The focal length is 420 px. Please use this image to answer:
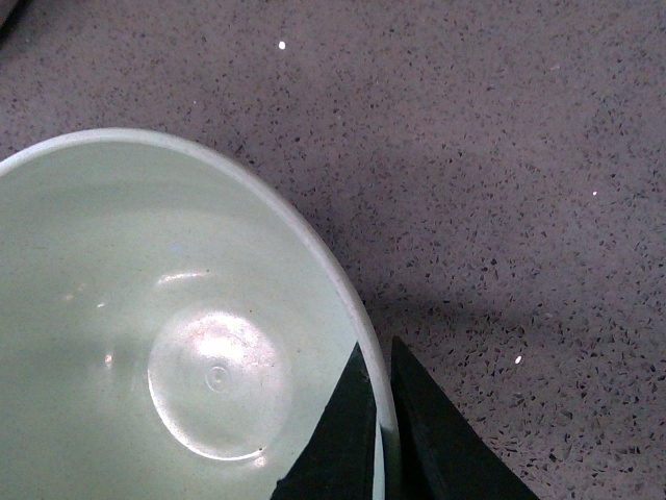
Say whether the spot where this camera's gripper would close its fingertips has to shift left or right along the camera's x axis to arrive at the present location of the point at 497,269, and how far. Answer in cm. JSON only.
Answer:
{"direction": "right", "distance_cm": 6.0}

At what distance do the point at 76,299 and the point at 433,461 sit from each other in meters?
0.12

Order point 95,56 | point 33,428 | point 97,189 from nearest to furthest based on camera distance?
point 97,189 → point 33,428 → point 95,56

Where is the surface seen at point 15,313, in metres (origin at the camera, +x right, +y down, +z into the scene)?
(-0.097, 0.018, 0.125)

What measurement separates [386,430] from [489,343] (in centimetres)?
10.3

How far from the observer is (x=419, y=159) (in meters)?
0.19

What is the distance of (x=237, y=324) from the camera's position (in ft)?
0.47

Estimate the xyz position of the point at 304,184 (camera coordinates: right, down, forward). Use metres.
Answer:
(-0.013, -0.032, 0.192)

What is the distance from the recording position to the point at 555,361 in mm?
158

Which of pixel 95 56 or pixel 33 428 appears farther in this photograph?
pixel 95 56

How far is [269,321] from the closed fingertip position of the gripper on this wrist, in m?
0.05

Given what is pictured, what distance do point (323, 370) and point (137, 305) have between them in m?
0.07

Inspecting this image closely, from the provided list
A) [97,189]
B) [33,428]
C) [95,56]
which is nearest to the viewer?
[97,189]

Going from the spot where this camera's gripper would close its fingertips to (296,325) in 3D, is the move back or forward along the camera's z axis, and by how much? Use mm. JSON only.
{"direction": "forward", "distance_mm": 35}

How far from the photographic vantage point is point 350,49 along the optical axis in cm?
21.3

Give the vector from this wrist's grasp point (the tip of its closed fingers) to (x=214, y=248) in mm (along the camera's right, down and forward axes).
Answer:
(-45, -25, 31)

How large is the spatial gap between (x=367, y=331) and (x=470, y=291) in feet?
0.35

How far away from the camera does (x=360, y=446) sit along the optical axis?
6.5cm

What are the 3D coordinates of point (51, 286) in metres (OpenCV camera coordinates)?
(-0.088, 0.010, 0.129)

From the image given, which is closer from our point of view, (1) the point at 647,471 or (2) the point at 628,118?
(1) the point at 647,471

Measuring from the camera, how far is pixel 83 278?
0.13 metres

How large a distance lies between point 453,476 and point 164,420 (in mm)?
115

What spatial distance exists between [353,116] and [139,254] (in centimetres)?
11.9

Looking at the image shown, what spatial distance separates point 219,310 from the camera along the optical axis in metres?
0.14

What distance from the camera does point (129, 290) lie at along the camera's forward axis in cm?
14.1

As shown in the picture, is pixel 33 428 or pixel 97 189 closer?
pixel 97 189

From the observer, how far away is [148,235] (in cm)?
12.9
